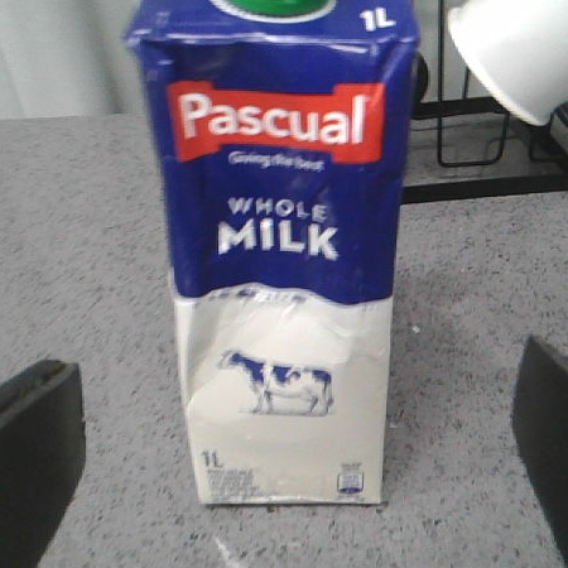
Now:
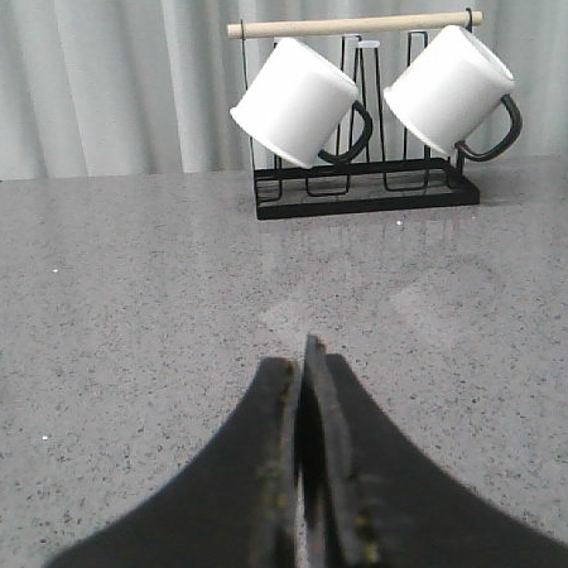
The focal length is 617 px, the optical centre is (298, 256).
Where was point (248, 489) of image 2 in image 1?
on the gripper
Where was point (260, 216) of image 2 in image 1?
hidden
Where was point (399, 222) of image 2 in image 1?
[462, 229]
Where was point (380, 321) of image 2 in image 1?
[453, 483]
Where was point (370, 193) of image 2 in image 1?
[415, 164]
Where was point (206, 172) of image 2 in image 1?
hidden
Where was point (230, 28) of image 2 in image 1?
out of view
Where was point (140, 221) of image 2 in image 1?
[88, 217]
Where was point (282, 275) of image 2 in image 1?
hidden
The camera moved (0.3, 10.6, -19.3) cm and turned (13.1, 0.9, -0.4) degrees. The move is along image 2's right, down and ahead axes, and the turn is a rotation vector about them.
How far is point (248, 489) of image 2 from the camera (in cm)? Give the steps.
In image 1: it moves with the camera, so can't triangulate
Depth by eye ~ 7.2 cm
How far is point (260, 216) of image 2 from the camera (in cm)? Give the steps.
In image 1: hidden, so can't triangulate
Depth by eye ~ 60.8 cm
